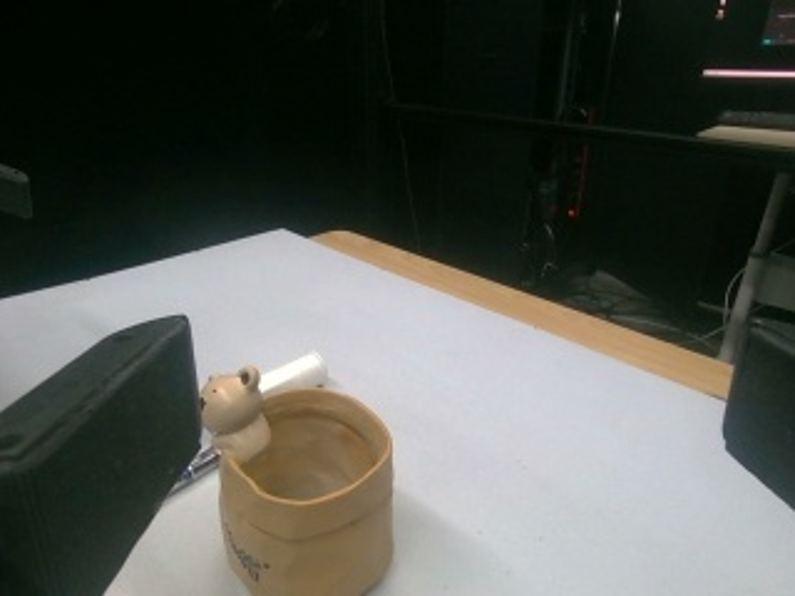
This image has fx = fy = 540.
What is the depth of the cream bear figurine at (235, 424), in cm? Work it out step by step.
Actual size ≈ 3.5 cm
Edge pixels: (227, 376), (242, 459)
Apparent size = √((242 − 227)² + (459 − 376)²) = 84 px
Distance from the camera = focal length × actual size ÷ apparent size = 540 × 3.5 ÷ 84 = 22.5 cm
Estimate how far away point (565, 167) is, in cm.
208.0
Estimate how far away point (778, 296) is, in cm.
151.5
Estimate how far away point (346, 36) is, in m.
1.406
